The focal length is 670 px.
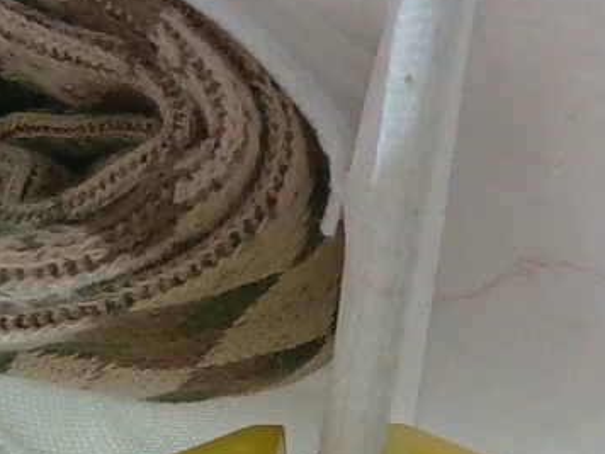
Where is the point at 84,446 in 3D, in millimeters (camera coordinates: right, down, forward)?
(-61, 61, 188)

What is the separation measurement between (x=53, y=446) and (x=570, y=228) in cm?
15.0

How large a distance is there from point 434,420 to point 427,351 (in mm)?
18

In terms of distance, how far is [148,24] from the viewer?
3.20 inches

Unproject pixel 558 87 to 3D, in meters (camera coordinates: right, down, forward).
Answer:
(0.056, -0.030, 0.144)

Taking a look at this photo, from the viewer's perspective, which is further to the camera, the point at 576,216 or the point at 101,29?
the point at 576,216

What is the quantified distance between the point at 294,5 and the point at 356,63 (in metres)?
0.020

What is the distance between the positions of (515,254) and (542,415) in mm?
40

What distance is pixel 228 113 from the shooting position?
8.1 centimetres

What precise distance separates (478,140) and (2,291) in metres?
0.111

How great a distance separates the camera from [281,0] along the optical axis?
0.156m

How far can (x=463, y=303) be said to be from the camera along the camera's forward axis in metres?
0.157

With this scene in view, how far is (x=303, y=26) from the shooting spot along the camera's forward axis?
155mm

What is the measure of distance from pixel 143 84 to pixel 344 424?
4.7cm

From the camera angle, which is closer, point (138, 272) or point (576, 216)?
point (138, 272)

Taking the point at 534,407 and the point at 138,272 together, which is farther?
the point at 534,407

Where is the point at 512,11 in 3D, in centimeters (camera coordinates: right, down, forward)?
(4.6, -4.7, 14.3)

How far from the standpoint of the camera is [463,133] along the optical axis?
5.92 inches

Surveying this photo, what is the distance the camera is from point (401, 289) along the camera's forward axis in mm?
73

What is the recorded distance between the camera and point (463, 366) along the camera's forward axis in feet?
0.524

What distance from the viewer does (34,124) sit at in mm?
89
